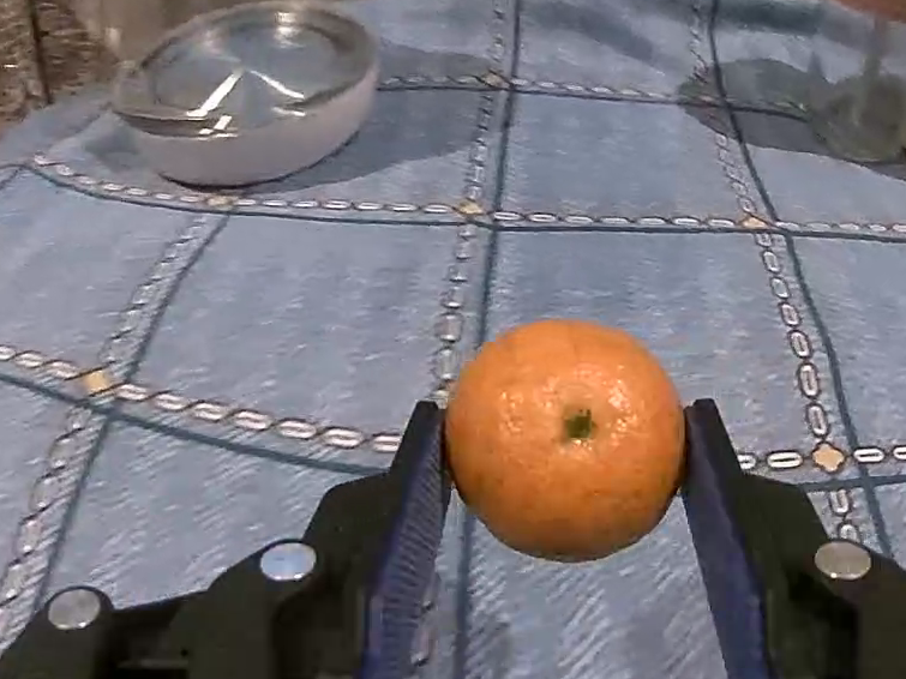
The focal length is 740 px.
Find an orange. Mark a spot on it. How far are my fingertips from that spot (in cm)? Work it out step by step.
Where the fingertips would meet: pixel (562, 423), depth ~ 13.1 cm
Orange: pixel (562, 416), depth ~ 10.4 cm
Ahead = object depth - fingertip depth = 10.4 - 13.1 = -2.7 cm
Right of the fingertips ~ 0.0 cm
Down from the fingertips ~ -0.8 cm
Distance = sqrt(ahead**2 + right**2 + down**2) = sqrt((-2.7)**2 + 0.0**2 + (-0.8)**2) = 2.8 cm
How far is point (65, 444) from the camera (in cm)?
19.9
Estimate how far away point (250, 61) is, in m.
0.37
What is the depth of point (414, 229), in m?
0.32
